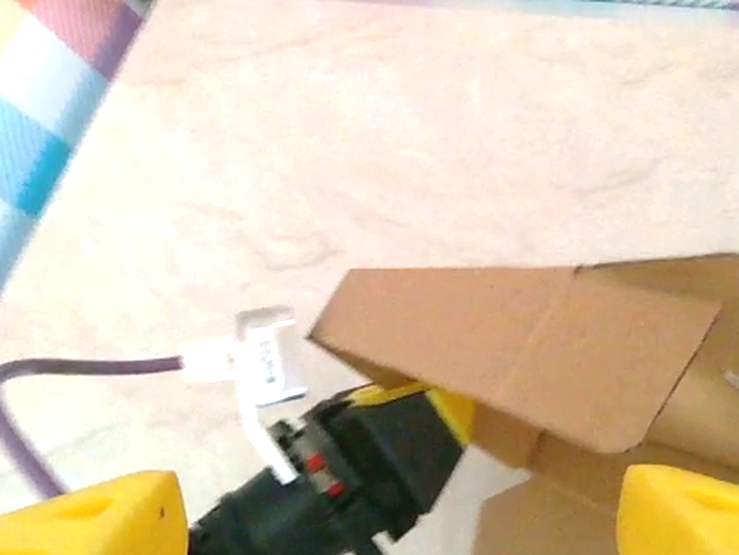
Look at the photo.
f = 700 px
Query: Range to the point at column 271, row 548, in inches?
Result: 12.3 inches.
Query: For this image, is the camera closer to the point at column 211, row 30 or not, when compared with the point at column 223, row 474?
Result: No.
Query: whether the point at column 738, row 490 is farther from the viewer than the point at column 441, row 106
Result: No.
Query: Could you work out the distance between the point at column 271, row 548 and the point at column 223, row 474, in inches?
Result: 8.3 inches.
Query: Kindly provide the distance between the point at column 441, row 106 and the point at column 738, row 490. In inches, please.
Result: 19.9 inches.
